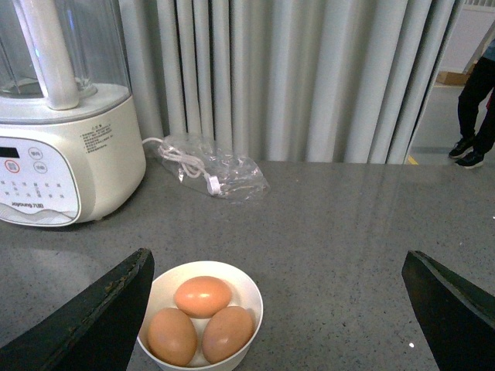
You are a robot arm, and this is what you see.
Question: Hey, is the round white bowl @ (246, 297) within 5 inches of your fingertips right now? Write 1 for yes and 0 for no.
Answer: 0

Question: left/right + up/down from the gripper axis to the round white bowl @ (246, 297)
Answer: left: 0.4 inches, then down: 7.3 inches

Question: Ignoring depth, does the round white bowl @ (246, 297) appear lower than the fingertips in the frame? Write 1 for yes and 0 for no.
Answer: 1

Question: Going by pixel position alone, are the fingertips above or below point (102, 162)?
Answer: below

